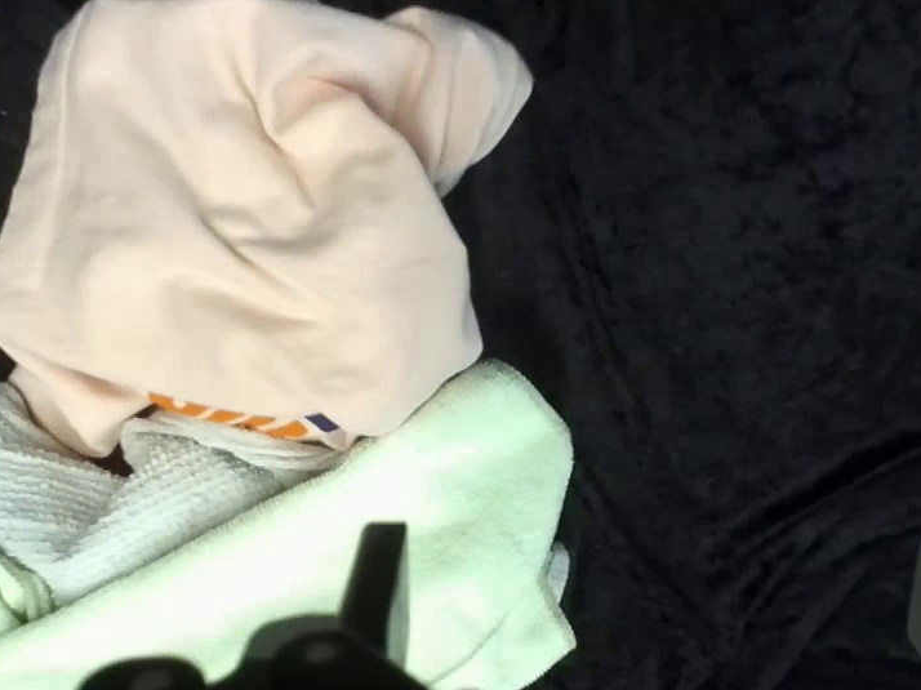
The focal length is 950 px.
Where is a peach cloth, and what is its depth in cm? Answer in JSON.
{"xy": [227, 268], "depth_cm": 34.4}
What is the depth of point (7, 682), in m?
0.406
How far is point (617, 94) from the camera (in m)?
0.394
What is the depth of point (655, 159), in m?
0.411
